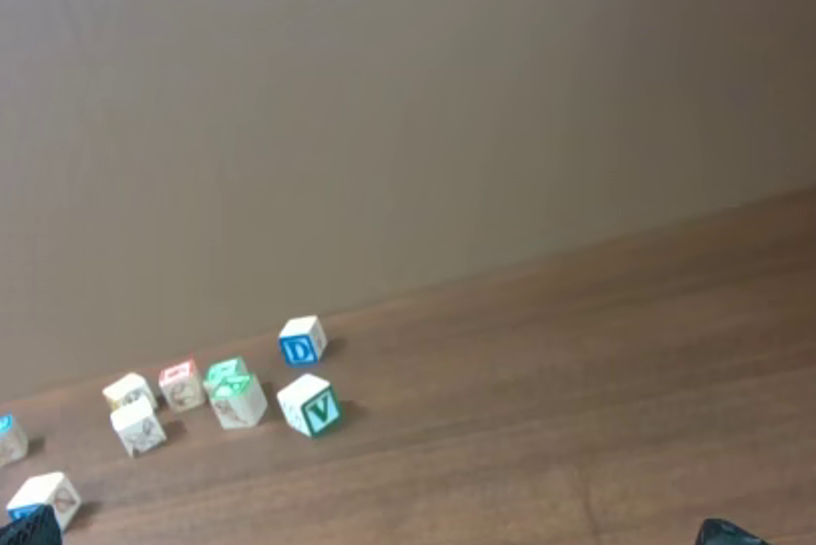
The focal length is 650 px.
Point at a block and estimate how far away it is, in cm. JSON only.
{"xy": [49, 489], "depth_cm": 44.0}
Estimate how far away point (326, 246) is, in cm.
61.3
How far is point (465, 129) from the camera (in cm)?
56.7
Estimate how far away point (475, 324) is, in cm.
53.2
